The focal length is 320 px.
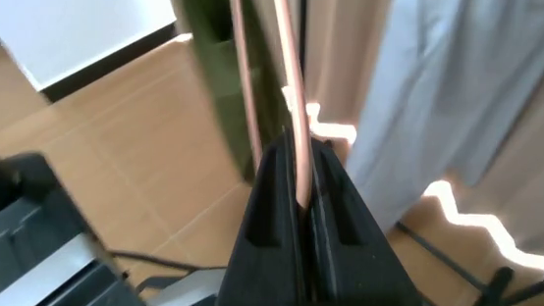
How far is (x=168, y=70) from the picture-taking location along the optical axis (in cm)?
166.4

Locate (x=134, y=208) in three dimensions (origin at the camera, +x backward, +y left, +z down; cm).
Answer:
(-124.4, 54.0, 21.8)

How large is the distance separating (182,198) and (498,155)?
1.052 metres

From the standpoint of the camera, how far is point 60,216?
0.447m

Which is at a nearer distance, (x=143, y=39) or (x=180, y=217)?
(x=180, y=217)

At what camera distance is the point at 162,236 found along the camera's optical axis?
1163 millimetres

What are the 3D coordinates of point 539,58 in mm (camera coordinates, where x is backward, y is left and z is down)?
(-607, -516, -183)

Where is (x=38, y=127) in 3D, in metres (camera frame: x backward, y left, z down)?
(-1.553, 1.140, -0.122)

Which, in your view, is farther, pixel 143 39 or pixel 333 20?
pixel 143 39

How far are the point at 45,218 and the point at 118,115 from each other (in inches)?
47.71

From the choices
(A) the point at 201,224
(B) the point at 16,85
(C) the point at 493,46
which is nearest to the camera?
(C) the point at 493,46

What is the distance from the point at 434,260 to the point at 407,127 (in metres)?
0.564

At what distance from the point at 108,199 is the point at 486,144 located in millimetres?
1323

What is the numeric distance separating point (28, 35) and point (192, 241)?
1252mm

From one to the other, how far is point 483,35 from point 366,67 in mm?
504

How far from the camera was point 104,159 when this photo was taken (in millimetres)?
1402

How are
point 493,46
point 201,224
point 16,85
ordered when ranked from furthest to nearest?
point 16,85
point 201,224
point 493,46

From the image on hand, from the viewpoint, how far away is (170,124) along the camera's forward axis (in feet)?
4.825

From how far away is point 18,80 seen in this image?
1.781 metres

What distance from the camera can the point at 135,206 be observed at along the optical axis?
1.249m

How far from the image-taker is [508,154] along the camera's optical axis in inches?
31.99

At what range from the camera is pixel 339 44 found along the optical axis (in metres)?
0.920
